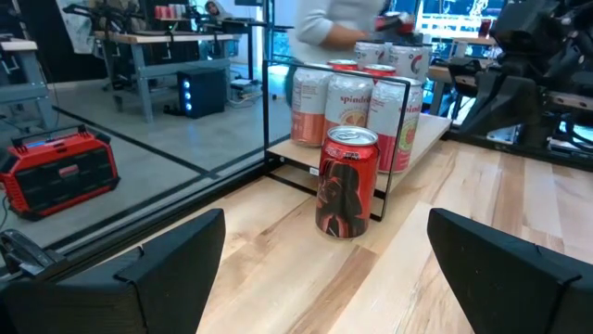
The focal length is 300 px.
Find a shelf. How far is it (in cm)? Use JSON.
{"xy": [435, 130], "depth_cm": 59.9}
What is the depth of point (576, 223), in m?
0.415
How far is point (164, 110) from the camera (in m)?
3.296
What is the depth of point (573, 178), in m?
0.542
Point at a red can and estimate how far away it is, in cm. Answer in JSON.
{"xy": [347, 182], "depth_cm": 31.3}
